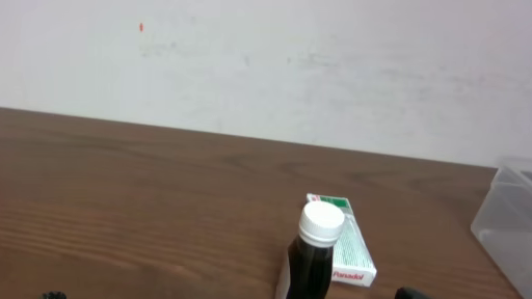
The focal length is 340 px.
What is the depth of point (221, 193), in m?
0.457
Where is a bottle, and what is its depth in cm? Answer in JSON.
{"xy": [304, 281], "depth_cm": 25.0}
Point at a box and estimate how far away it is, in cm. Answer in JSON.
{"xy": [512, 224], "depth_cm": 36.6}
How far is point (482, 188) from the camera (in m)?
0.535
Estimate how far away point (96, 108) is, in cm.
62.5
